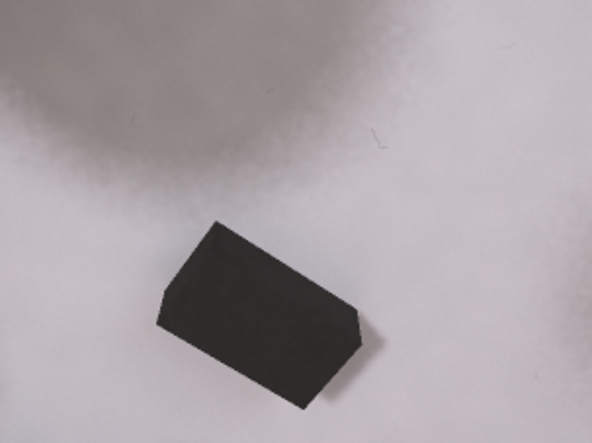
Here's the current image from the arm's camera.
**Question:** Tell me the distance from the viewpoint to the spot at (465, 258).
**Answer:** 17.7 cm

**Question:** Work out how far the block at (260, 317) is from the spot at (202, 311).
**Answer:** 1.2 cm

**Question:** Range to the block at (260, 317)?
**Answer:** 16.6 cm

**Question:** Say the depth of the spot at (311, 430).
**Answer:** 19.5 cm

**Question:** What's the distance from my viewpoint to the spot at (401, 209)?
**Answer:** 17.3 cm

